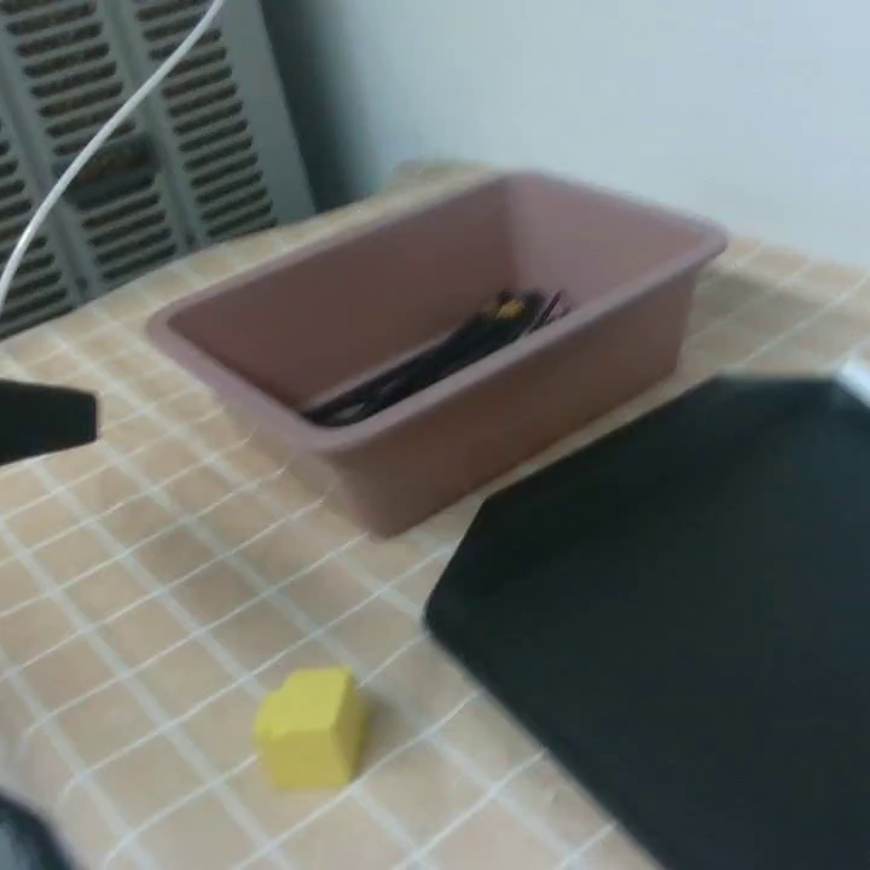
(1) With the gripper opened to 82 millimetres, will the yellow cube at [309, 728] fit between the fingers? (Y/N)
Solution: Y
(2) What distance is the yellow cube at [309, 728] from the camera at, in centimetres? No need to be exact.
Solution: 47 centimetres
